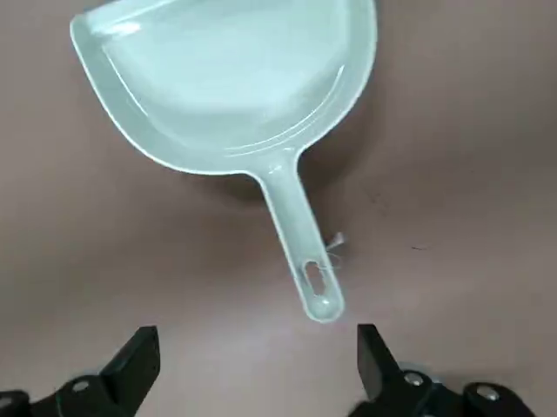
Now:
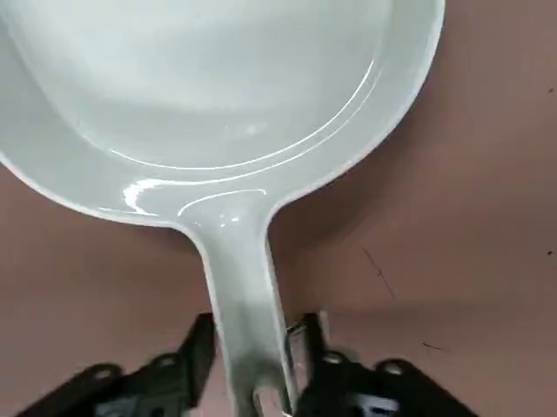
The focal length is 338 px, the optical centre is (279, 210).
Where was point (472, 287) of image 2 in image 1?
[439, 202]
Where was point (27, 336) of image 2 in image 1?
[139, 278]
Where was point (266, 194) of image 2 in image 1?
[291, 149]
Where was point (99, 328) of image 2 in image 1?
[187, 266]
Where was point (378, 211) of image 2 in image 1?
[366, 157]
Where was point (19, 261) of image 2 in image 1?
[131, 224]
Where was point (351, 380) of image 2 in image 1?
on the gripper
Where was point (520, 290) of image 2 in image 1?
[473, 200]
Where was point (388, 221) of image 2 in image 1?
[374, 163]
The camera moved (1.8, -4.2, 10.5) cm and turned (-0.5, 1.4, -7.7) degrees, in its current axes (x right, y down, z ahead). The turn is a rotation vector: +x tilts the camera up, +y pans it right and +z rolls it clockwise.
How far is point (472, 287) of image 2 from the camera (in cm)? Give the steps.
Same point in image 1: (439, 202)
Lens distortion: small
Corrected for the turn = (439, 202) rotated by (0.5, -1.4, 7.7) degrees = (429, 220)
Disparity in y = 220 - 287 = -67 px
Pixels from centre = 220 - 210 = 10 px
Depth = (focal length · move down - pixels from centre · move ahead) / disparity = (338 · (-4.2) - 10 · 10.5) / (-67) = (-1419.6 - 105) / (-67) = -1524.6 / (-67) = 22.8 cm
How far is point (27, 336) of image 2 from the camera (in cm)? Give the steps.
Same point in image 1: (139, 278)
Lens distortion: small
Corrected for the turn = (139, 278) rotated by (0.5, -1.4, 7.7) degrees = (122, 256)
Disparity in x = 122 - 27 = 95 px
Pixels from centre = 122 - 279 = -157 px
Depth = (focal length · move right - pixels from centre · move ahead) / disparity = (338 · 1.8 - (-157) · 10.5) / 95 = (608.4 - (-1648.5)) / 95 = 2256.9 / 95 = 23.8 cm
